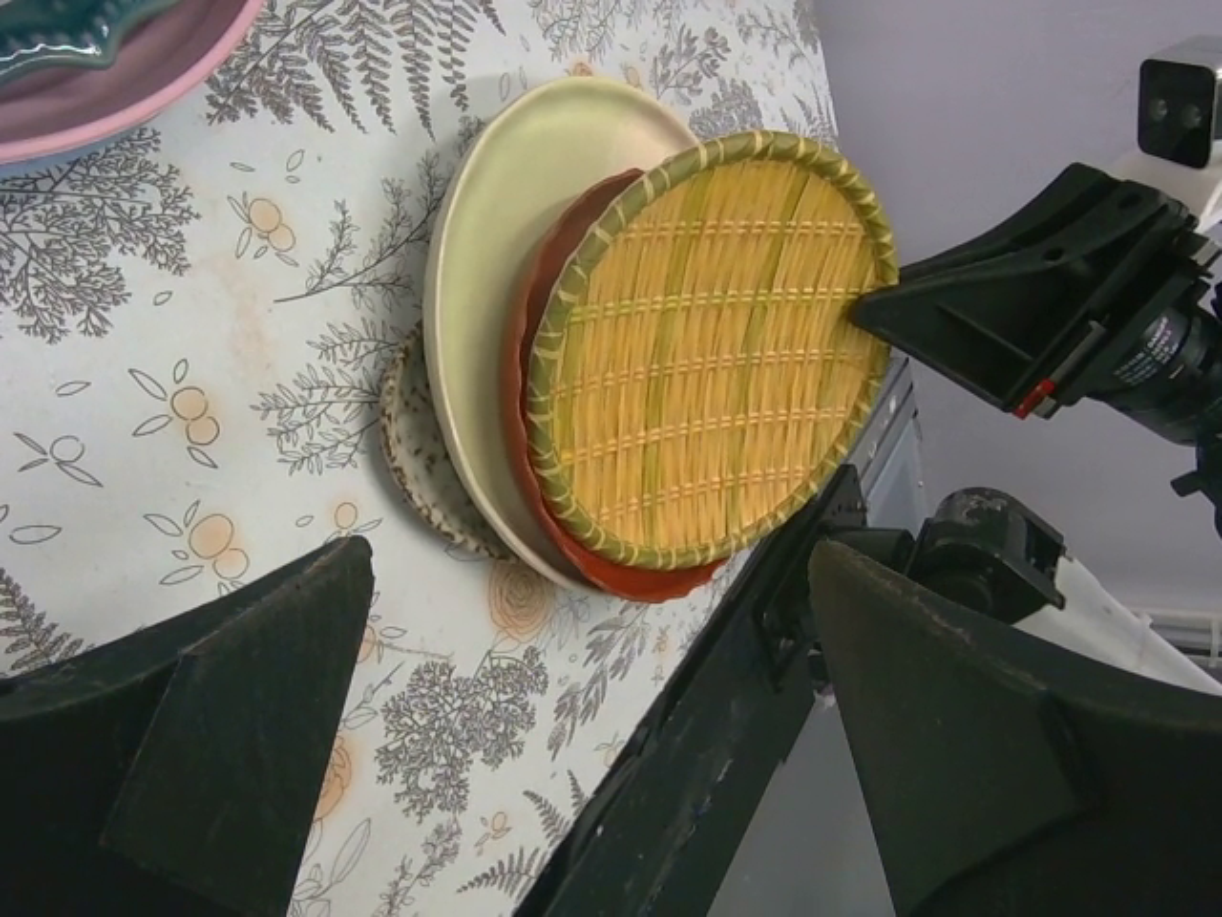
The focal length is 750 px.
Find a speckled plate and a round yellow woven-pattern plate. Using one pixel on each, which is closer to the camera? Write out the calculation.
Speckled plate: pixel (413, 447), depth: about 25.4 cm
Round yellow woven-pattern plate: pixel (701, 383), depth: about 31.4 cm
Depths: 25.4 < 31.4
Answer: speckled plate
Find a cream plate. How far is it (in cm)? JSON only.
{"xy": [575, 132], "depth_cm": 29.1}
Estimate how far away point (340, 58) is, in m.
0.24
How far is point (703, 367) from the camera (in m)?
0.31
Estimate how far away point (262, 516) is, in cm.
21.8
